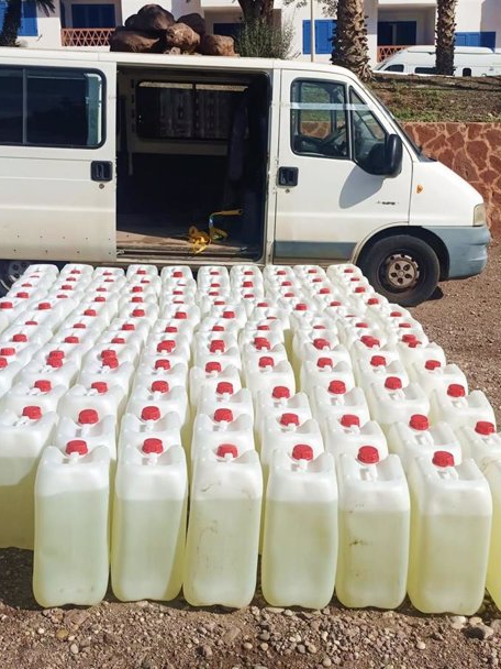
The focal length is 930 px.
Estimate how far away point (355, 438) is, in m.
3.721
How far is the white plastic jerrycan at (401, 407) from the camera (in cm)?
417.2
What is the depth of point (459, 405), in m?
4.184
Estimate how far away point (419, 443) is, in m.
3.766
